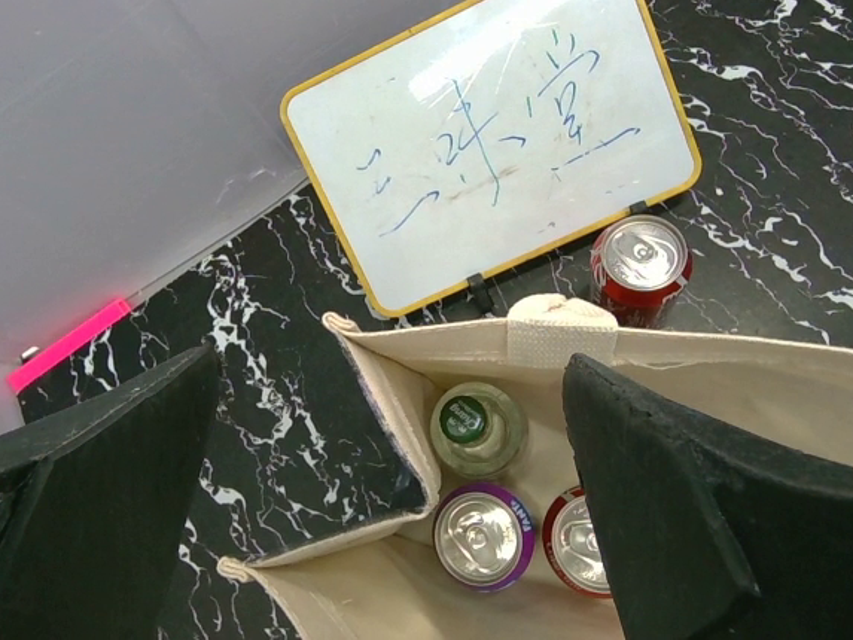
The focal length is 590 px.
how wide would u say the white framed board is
About 0.211 metres.
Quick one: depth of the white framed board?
About 0.478 metres.
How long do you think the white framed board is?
About 0.299 metres.
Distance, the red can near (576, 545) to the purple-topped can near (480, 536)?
About 0.057 metres.
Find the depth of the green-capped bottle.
About 0.328 metres.
